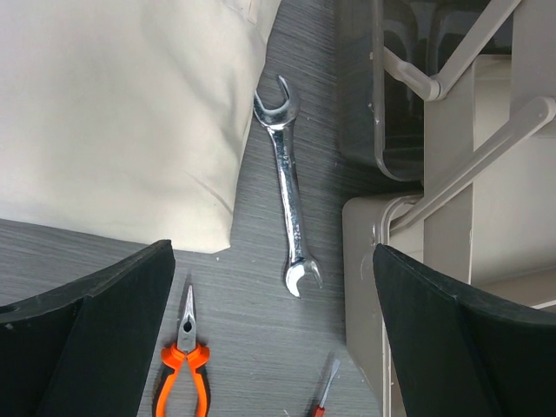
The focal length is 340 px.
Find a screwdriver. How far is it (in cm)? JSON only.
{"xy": [333, 373], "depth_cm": 39.9}
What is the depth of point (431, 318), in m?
0.094
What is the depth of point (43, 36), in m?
0.233
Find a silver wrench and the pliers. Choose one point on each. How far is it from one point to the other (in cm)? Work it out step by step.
Silver wrench: pixel (279, 121), depth ≈ 33.1 cm
Pliers: pixel (188, 349), depth ≈ 33.0 cm
Difference in the image plane ≈ 23.9 cm
Depth difference = 33.1 - 33.0 = 0.1 cm
Total distance = √(difference in the image plane² + depth difference²) = √(23.9² + 0.1²) = 23.9 cm
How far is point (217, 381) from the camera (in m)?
0.363
